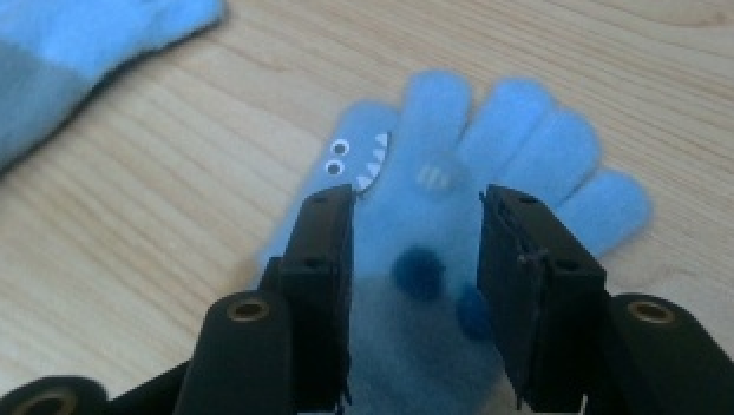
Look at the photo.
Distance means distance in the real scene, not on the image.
Measured point to point, the point at 525,20 and the point at 258,338 are 15.6 cm apart.
The 3D distance between the point at 525,397 and the point at 591,399 comes to 1.0 cm.
Straight-line distance, the point at 289,57 to the point at 454,211: 8.0 cm.
The z-distance from the camera to the point at 289,57 is 17.5 cm.
